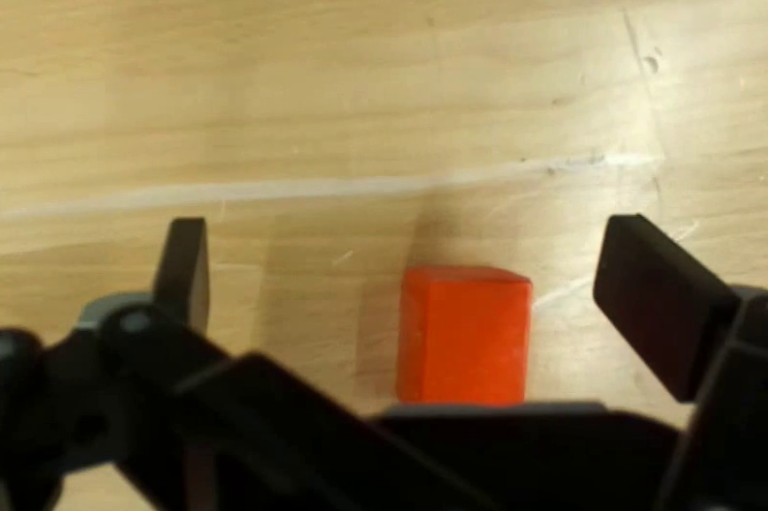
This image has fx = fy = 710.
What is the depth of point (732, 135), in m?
0.201
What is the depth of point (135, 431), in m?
0.116
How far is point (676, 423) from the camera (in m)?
0.205
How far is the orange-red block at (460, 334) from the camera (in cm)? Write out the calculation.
Real span ~ 3.2 cm
Edge pixels: (399, 332), (529, 338)
Span in pixels = sqrt((529 - 399)**2 + (338 - 332)**2) = 130 px
Depth = focal length * real span / span in pixels = 710 * 3.2 / 130 = 17.5 cm
